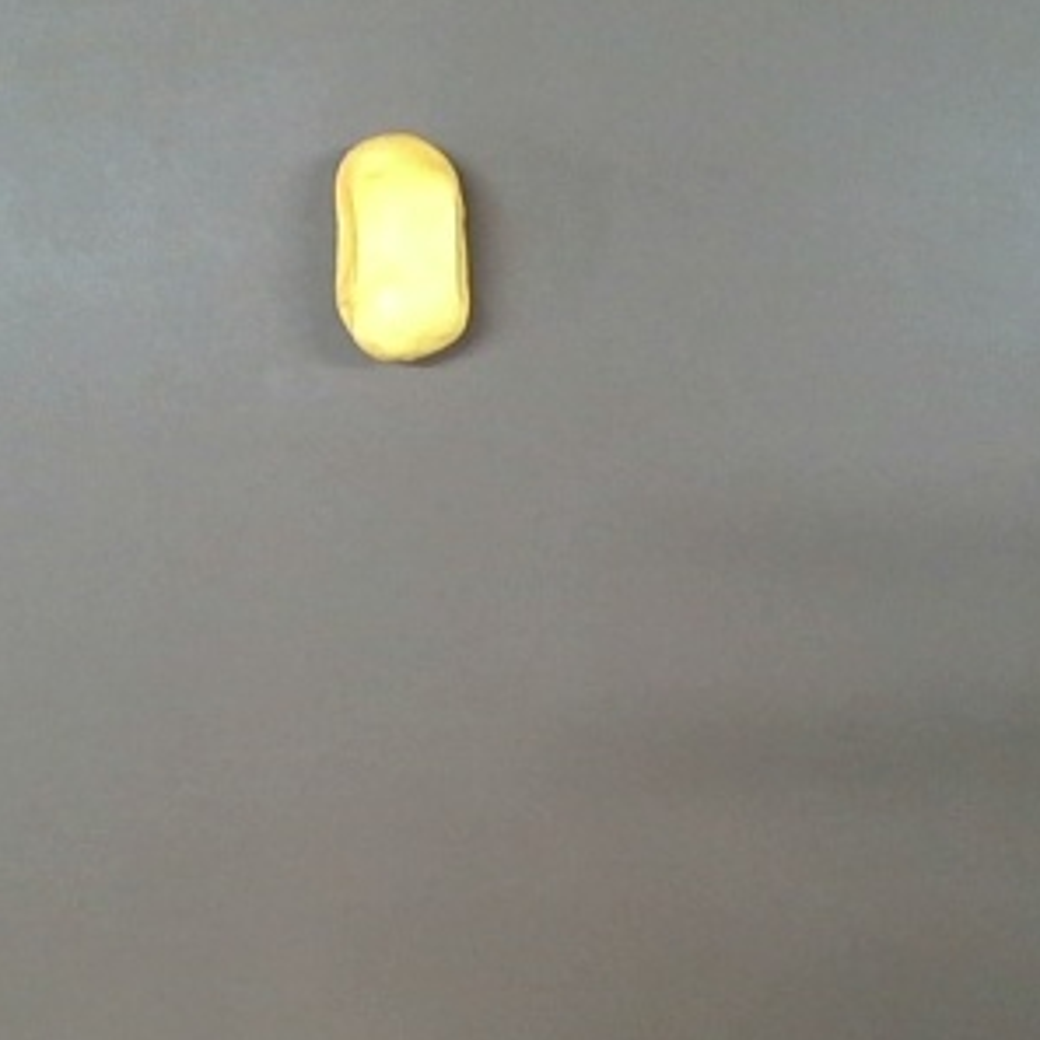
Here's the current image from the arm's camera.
Prompt: Width of the potato near (404,250) please. Report lengths in mm.
Response: That'd be about 57 mm.

